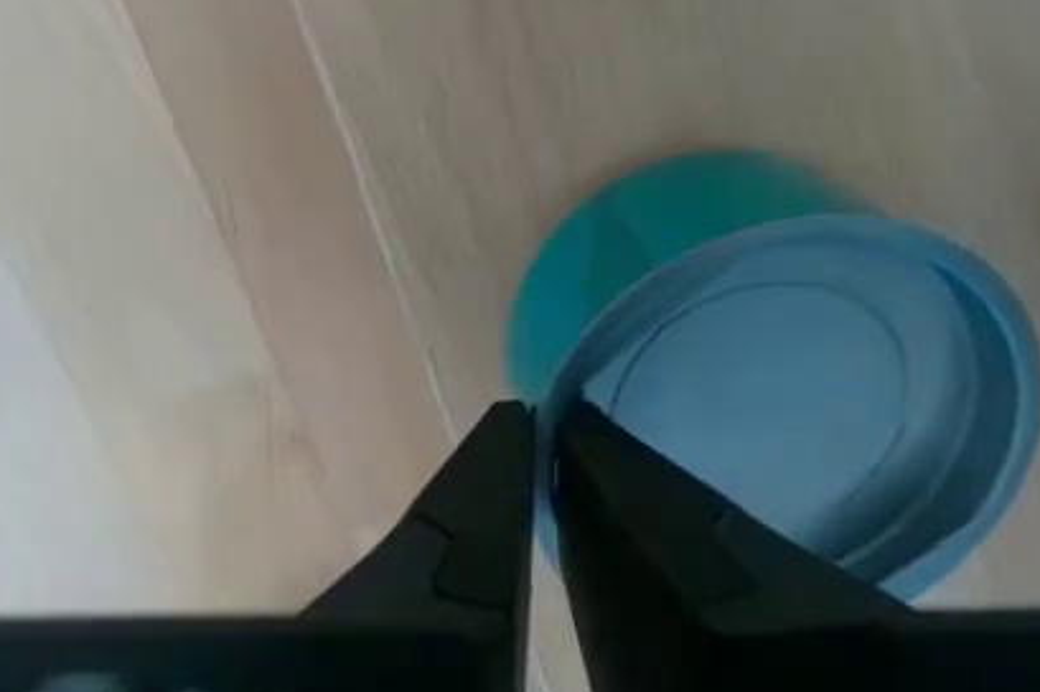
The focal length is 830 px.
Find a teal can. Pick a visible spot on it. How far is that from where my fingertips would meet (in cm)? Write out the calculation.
Where the fingertips would meet: at (535, 445), depth ≈ 10.9 cm
Teal can: at (789, 372), depth ≈ 11.3 cm
Ahead = object depth - fingertip depth = 11.3 - 10.9 = 0.4 cm
Right of the fingertips ≈ 3.5 cm
Down from the fingertips ≈ -0.9 cm
Total distance = √(ahead² + right² + down²) = √(0.4² + 3.5² + (-0.9)²) = 3.6 cm
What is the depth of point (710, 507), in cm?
7.4
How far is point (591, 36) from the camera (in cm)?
12.2
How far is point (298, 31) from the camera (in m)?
0.163
